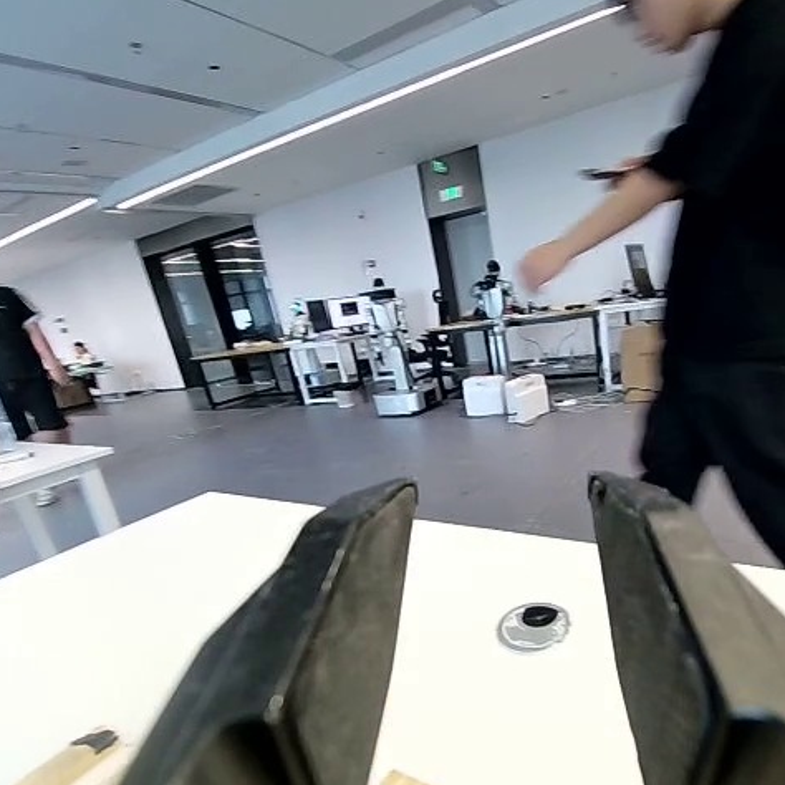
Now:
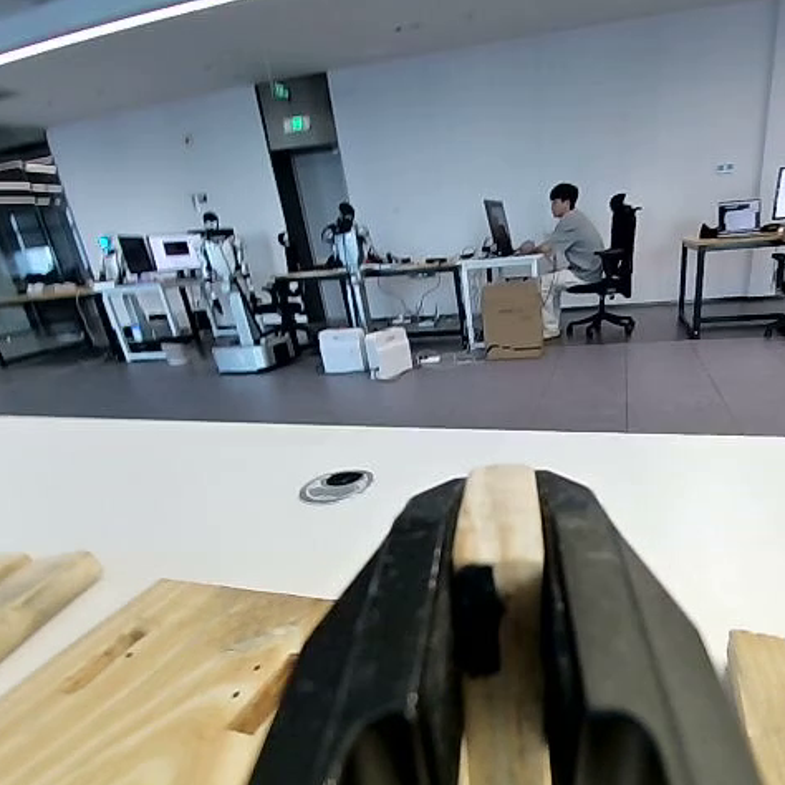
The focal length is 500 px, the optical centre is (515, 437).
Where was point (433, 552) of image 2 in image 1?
on the gripper
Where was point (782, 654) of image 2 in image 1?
out of view
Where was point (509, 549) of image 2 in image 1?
out of view
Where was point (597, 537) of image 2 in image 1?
on the gripper
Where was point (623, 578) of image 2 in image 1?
on the gripper
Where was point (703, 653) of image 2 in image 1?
on the gripper
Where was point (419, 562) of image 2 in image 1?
on the gripper
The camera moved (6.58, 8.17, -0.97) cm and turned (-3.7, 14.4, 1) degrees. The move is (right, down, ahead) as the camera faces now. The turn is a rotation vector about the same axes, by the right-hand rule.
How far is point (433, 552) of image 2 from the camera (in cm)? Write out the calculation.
Match in image 1: it moves with the camera, so can't triangulate
Depth ≈ 6.9 cm
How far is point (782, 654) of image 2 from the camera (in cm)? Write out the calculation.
Match in image 1: out of view, so can't triangulate
Depth ≈ 16.9 cm
